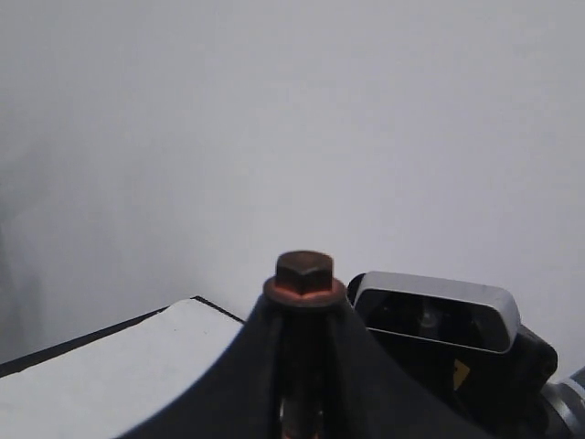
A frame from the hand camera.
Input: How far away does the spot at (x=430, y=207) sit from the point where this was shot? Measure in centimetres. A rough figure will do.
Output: about 69 centimetres
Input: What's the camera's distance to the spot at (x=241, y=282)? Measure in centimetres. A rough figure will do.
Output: about 89 centimetres
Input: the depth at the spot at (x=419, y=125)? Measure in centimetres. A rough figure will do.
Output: about 68 centimetres
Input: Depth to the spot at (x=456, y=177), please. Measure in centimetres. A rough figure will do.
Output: about 67 centimetres
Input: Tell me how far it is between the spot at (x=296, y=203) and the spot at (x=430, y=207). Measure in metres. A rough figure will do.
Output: about 0.23 metres
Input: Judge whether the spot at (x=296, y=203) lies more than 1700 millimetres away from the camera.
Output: no
